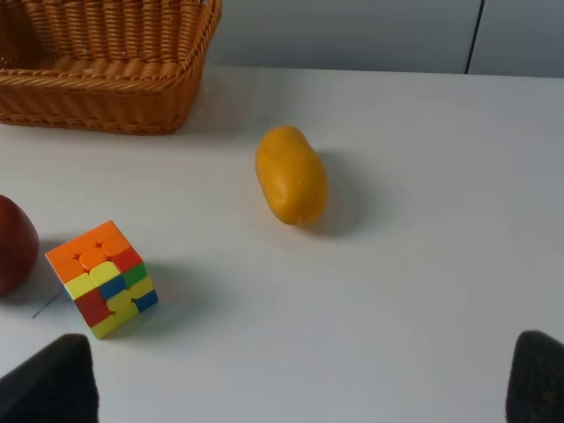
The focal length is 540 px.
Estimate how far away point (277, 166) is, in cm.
46.6
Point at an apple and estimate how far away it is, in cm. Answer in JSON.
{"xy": [18, 233], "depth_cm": 42.4}
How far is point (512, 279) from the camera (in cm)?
44.9
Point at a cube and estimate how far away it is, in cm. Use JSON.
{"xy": [100, 270], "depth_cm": 38.5}
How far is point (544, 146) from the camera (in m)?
0.555
